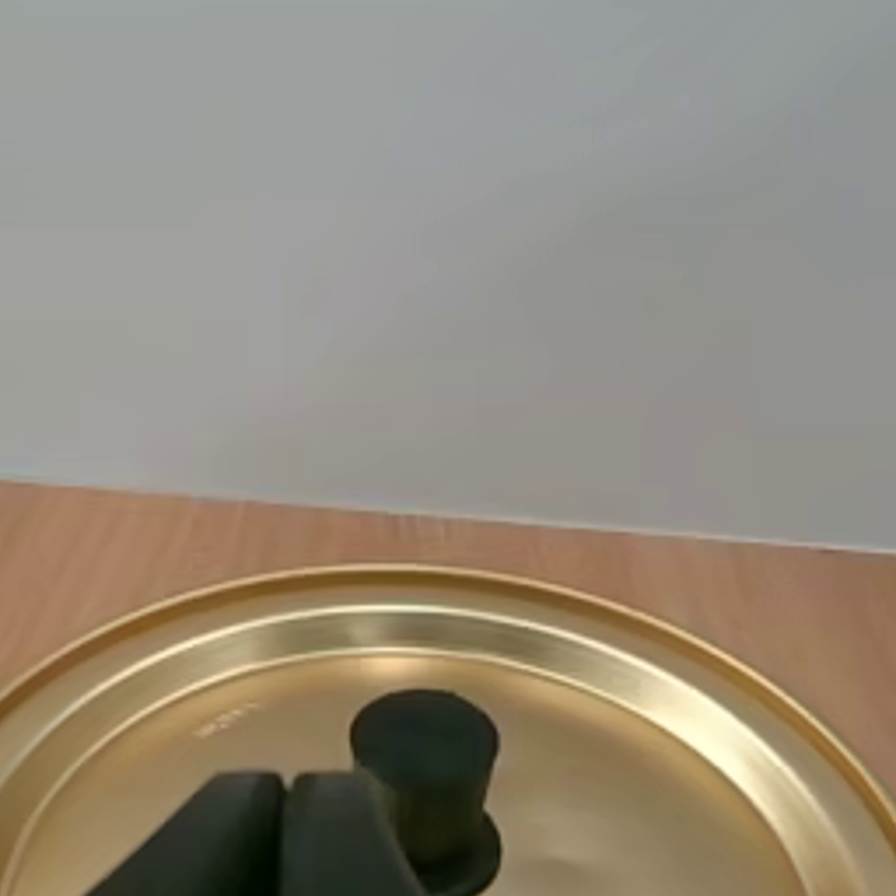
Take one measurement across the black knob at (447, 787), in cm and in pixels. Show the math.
True size ≈ 3.4 cm
Edges: (398, 695), (496, 877)
Size in pixels = √((496 − 398)² + (877 − 695)²) = 207 px
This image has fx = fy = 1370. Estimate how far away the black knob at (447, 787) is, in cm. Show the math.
Distance = focal length × true size ÷ size in pixels = 1370 × 3.4 ÷ 207 = 22.5 cm
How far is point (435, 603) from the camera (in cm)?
27.7
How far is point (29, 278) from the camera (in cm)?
41.1
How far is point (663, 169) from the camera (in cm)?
38.7
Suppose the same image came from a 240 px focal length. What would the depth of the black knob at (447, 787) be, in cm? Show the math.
Distance = focal length × true size ÷ size in pixels = 240 × 3.4 ÷ 207 = 3.9 cm
